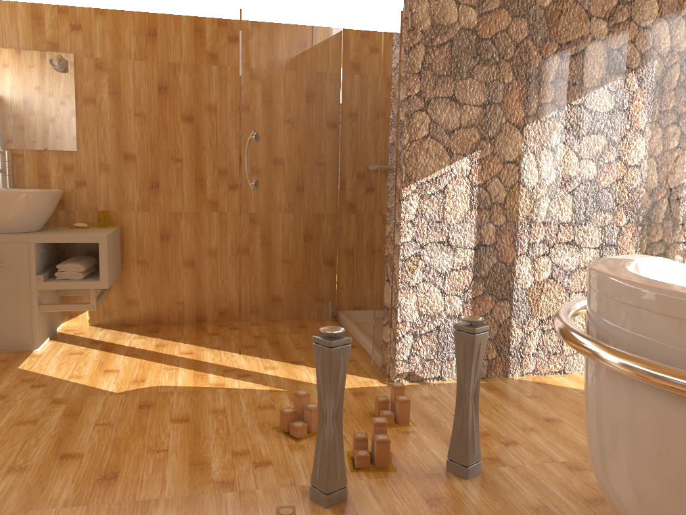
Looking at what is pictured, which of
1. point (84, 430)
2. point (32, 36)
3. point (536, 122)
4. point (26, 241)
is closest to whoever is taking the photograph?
point (84, 430)

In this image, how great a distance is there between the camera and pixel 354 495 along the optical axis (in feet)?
5.48

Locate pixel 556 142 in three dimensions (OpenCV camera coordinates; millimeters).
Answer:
(917, -494, 2577)

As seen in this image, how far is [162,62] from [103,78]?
33cm

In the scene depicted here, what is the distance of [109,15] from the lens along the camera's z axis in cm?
325

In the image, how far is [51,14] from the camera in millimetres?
3186

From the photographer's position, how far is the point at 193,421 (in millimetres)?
2147

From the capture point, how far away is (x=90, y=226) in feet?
10.8

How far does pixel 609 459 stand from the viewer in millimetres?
1257

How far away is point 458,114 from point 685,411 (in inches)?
65.1

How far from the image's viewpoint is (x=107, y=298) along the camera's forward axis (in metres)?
3.44

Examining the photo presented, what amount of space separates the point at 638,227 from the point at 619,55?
766mm

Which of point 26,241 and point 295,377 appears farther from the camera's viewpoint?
point 26,241

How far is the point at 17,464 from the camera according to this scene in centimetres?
180

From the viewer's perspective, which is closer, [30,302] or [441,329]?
[441,329]

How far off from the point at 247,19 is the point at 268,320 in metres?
1.44

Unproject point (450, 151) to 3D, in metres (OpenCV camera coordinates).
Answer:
(0.44, -0.44, 2.47)

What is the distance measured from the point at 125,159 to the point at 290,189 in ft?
3.25

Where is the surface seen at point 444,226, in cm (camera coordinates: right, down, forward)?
(43, -13, 251)

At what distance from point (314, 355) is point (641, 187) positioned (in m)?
1.89

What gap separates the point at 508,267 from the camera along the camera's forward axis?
2605 millimetres

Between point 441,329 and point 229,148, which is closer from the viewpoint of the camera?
point 441,329

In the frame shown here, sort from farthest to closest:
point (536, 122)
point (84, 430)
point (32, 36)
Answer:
point (32, 36) > point (536, 122) > point (84, 430)
